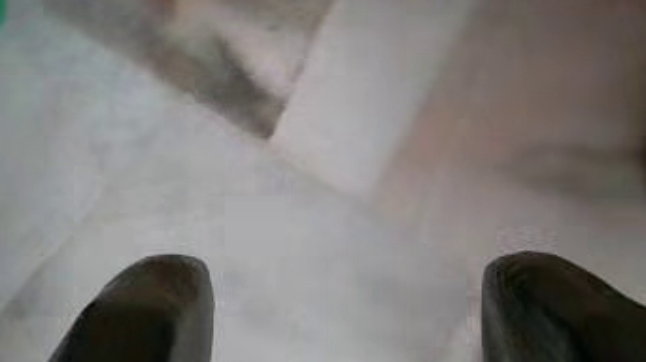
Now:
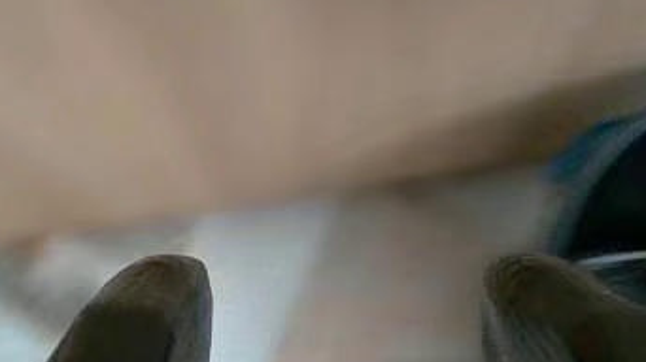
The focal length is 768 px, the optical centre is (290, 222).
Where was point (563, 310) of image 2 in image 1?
on the gripper
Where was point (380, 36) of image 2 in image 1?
out of view
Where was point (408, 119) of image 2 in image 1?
out of view
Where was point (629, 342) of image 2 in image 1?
on the gripper
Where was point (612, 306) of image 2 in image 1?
on the gripper
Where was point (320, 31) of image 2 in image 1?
out of view
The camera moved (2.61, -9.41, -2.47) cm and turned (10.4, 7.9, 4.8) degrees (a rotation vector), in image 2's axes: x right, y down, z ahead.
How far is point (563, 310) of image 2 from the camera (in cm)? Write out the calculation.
Same point in image 1: it moves with the camera, so can't triangulate
Depth by eye: about 7.8 cm
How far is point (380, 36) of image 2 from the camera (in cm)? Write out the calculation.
Same point in image 1: out of view, so can't triangulate
Depth by eye: about 38.5 cm
